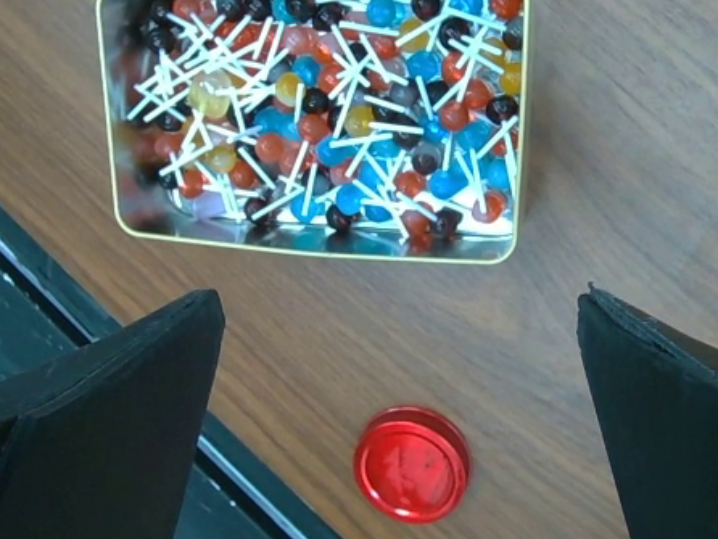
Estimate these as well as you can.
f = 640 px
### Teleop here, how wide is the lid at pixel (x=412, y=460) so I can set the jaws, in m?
I'd put it at 0.061 metres.

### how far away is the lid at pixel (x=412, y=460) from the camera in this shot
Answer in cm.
33.5 centimetres, roughly.

